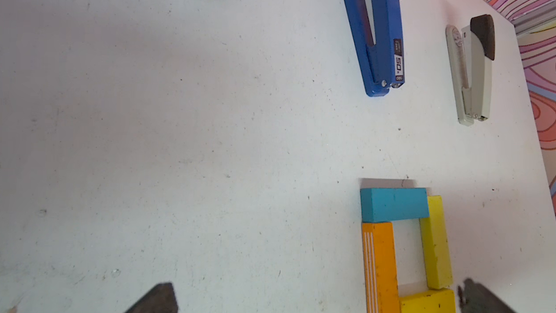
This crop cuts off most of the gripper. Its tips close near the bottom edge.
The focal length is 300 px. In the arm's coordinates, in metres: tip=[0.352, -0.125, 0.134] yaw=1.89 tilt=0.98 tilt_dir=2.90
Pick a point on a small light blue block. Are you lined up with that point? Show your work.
Small light blue block: at (386, 204)
Spot straight below the gripper: (196, 270)
Error right in the picture: about 0.161 m
Error up in the picture: about 0.044 m
Picture right, in the arm's axes = (cos(yaw), sin(yaw)) = (cos(1.89), sin(1.89)) = (-0.314, 0.949)
Picture up, in the arm's axes = (-sin(yaw), cos(yaw)) = (-0.949, -0.314)
Move = error right * picture right + error up * picture up = 0.161 * (-0.314, 0.949) + 0.044 * (-0.949, -0.314) = (-0.092, 0.139) m
Target = tip + move = (0.352, -0.125) + (-0.092, 0.139) = (0.260, 0.014) m
Distance to move = sqrt((-0.092)^2 + 0.139^2) = 0.167 m
Lined up (within 0.02 m)? 0.167 >= 0.02, so no
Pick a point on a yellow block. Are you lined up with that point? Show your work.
Yellow block: at (433, 230)
Spot straight below the gripper: (196, 270)
Error right in the picture: about 0.238 m
Error up in the picture: about 0.023 m
Picture right, in the arm's axes = (cos(yaw), sin(yaw)) = (cos(1.89), sin(1.89)) = (-0.314, 0.949)
Picture up, in the arm's axes = (-sin(yaw), cos(yaw)) = (-0.949, -0.314)
Move = error right * picture right + error up * picture up = 0.238 * (-0.314, 0.949) + 0.023 * (-0.949, -0.314) = (-0.097, 0.219) m
Target = tip + move = (0.352, -0.125) + (-0.097, 0.219) = (0.255, 0.094) m
Distance to move = sqrt((-0.097)^2 + 0.219^2) = 0.240 m
Lined up (within 0.02 m)? 0.240 >= 0.02, so no
